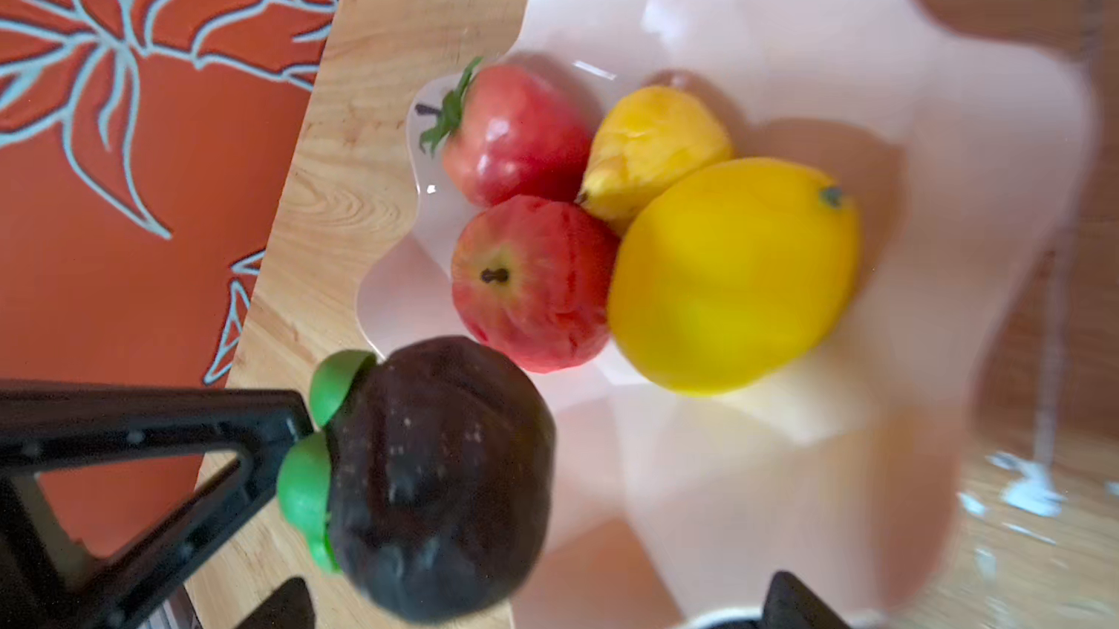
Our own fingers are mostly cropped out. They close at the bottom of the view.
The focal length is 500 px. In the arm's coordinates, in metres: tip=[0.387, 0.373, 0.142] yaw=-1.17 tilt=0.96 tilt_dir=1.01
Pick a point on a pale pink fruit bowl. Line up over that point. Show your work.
Pale pink fruit bowl: pixel (802, 474)
Where the gripper would land: (703, 554)
Offset right in the picture ≈ 0.029 m
Offset up in the picture ≈ 0.022 m
Picture right, in the arm's axes = (cos(yaw), sin(yaw)) = (cos(-1.17), sin(-1.17)) = (0.390, -0.921)
Picture up, in the arm's axes = (-sin(yaw), cos(yaw)) = (0.921, 0.390)
Move = offset right × picture right + offset up × picture up = 0.029 × (0.390, -0.921) + 0.022 × (0.921, 0.390) = (0.032, -0.018) m
Goal = tip + move = (0.387, 0.373) + (0.032, -0.018) = (0.419, 0.355) m
Distance to move = √(0.032² + (-0.018)²) = 0.037 m
Lined up to begin with (within 0.02 m)? 0.037 ≥ 0.02, so no
